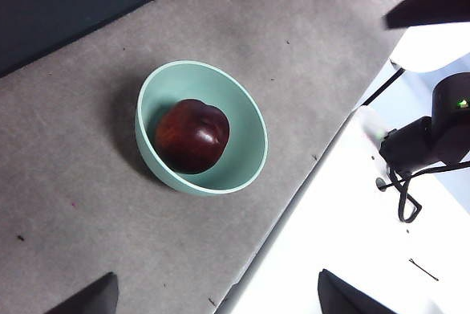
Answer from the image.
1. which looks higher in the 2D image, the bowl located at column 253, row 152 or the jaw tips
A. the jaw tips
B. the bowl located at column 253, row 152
B. the bowl located at column 253, row 152
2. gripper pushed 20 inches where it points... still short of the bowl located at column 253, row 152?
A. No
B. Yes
A. No
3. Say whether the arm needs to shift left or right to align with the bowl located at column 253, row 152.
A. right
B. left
A. right
